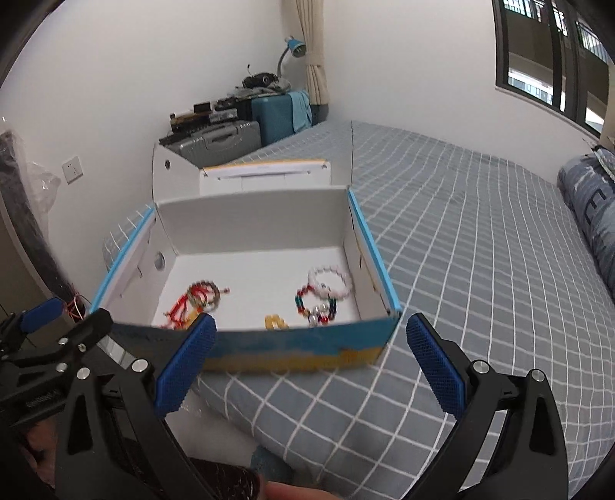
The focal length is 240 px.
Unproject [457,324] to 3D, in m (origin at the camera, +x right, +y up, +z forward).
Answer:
(0.213, -0.111, 0.293)

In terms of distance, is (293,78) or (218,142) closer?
(218,142)

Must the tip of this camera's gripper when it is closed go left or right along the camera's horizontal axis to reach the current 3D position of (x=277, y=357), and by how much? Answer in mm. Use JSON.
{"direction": "left", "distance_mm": 38}

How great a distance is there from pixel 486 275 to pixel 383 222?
254 millimetres

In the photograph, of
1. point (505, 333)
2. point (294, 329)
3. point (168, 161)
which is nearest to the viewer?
point (294, 329)

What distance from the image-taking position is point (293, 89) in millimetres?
1187

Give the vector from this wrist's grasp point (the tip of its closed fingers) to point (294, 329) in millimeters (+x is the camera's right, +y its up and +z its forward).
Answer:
(-17, -28, 57)

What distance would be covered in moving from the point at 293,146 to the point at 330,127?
32.8cm

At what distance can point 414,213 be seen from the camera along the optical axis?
55.6cm

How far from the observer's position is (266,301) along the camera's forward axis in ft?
1.119

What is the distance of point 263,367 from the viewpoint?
245 millimetres

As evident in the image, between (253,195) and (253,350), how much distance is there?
0.234 meters

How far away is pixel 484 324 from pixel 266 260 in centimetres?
38.1

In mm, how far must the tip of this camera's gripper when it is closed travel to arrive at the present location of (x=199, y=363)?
68

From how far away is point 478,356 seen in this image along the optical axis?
0.810ft

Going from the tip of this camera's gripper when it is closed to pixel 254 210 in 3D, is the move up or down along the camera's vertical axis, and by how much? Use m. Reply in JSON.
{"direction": "up", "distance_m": 0.101}

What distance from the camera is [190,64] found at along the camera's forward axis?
75.2cm

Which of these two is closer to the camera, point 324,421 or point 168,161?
point 324,421

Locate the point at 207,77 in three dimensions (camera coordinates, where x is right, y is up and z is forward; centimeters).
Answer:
(-53.2, 86.5, 86.1)

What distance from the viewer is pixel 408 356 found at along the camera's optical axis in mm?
265

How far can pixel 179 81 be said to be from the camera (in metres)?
0.762

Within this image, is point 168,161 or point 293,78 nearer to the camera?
point 168,161

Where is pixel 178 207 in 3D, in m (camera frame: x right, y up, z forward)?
(-0.230, 0.072, 0.349)

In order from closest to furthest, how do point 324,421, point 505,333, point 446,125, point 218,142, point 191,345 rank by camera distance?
point 191,345 → point 324,421 → point 505,333 → point 218,142 → point 446,125

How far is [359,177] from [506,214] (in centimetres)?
52.3

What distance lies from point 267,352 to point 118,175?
105.2 centimetres

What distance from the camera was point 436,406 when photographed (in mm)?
203
